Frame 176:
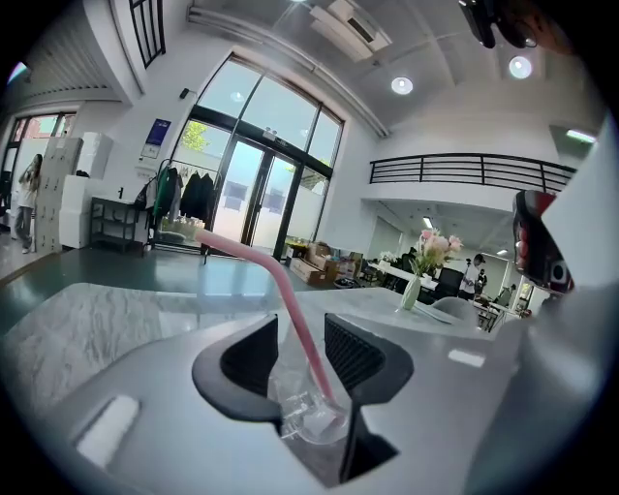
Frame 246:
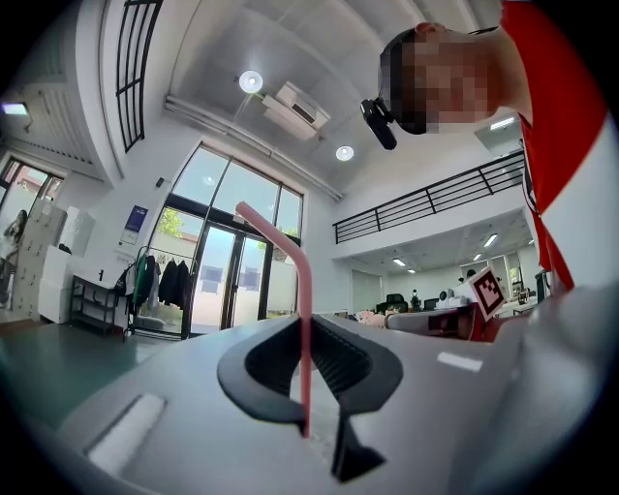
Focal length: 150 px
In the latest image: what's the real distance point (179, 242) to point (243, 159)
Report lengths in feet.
9.2ft
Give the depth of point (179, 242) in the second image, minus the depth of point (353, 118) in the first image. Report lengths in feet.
-3.7ft
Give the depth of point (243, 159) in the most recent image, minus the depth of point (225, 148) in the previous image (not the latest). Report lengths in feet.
4.4ft
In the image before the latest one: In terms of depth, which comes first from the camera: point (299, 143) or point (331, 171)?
Point (299, 143)
